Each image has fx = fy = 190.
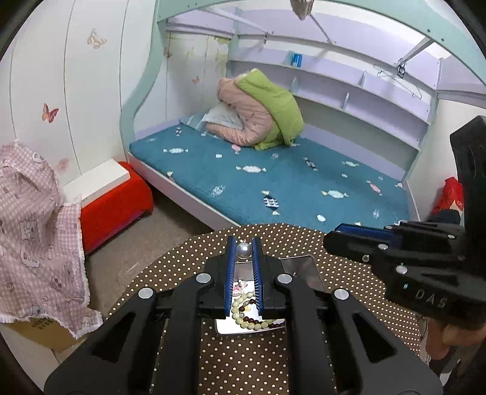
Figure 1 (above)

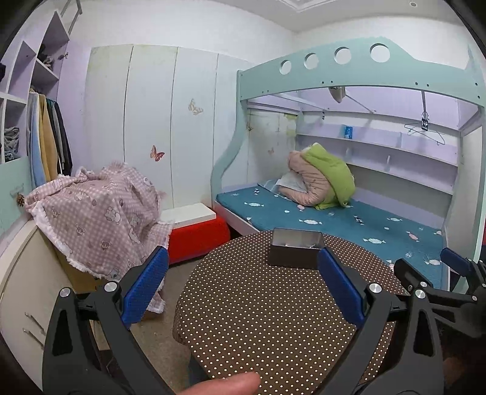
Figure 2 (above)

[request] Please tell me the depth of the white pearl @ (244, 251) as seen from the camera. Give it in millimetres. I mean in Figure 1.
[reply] about 122 millimetres
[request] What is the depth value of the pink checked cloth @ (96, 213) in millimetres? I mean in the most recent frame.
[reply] about 605 millimetres
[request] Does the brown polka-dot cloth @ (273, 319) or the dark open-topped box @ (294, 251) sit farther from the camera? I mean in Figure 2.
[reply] the dark open-topped box
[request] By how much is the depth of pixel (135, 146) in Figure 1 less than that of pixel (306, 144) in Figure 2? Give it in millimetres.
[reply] 1005 millimetres
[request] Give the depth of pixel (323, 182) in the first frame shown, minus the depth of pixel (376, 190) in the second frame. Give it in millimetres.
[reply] -458 millimetres
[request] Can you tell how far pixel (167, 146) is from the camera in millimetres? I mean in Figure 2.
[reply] about 1433 millimetres
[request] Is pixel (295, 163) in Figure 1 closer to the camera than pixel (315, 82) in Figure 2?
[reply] no
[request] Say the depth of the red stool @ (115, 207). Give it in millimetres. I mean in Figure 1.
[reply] about 935 millimetres
